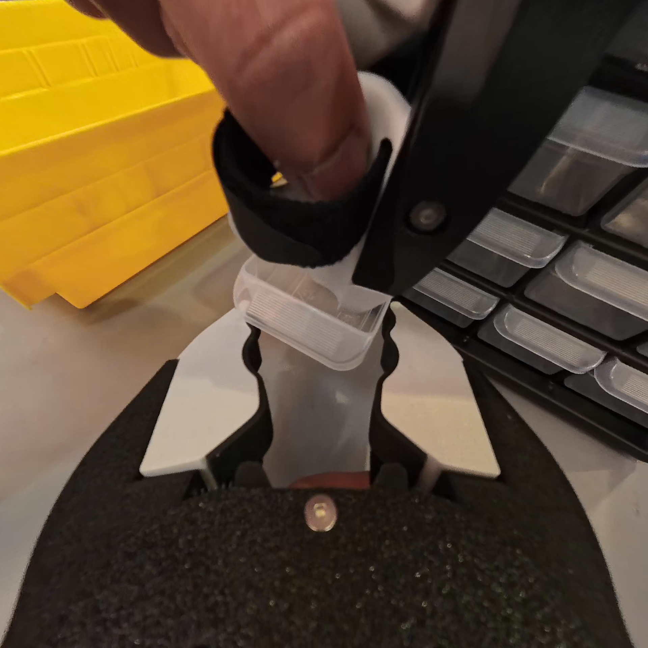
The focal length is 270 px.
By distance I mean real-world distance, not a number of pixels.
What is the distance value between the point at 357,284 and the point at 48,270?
186 millimetres

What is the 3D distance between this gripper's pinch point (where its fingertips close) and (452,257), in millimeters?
86

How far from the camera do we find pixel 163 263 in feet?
0.74

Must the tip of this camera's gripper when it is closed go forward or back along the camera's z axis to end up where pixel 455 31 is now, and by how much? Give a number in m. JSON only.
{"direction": "back", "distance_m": 0.113}

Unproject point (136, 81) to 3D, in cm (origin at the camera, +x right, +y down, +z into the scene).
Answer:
(-21.0, -27.1, 30.4)

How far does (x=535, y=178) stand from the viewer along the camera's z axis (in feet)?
0.39

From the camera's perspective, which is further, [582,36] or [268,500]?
[268,500]

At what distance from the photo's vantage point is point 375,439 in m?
0.07

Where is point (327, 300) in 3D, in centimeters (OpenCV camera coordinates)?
(0.1, -0.9, 10.5)

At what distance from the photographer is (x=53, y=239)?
0.15m

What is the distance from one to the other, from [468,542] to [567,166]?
14.0 centimetres

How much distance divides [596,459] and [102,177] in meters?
0.35

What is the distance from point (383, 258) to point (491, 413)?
50 mm

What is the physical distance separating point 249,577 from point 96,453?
0.152 ft

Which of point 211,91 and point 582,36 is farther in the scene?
point 211,91

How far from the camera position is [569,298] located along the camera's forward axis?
142 millimetres

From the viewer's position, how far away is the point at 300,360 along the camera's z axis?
19.3cm

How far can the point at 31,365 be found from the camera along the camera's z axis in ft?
0.56

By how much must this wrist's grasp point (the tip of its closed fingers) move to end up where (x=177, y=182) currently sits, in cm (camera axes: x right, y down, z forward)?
(-10.5, -9.2, 5.3)

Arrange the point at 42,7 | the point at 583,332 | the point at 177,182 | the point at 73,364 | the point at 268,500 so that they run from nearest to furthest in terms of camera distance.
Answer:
the point at 268,500, the point at 583,332, the point at 73,364, the point at 177,182, the point at 42,7

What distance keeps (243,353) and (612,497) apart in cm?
23.7

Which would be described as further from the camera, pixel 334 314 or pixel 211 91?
pixel 211 91

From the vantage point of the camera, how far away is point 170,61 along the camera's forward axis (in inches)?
12.54

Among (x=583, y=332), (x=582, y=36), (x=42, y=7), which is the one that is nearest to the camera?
(x=582, y=36)

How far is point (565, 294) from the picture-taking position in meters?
0.14

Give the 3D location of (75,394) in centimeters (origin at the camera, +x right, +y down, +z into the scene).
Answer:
(-14.9, 4.3, 16.3)

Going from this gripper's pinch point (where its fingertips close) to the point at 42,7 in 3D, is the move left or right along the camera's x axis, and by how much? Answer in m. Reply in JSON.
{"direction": "left", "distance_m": 0.236}
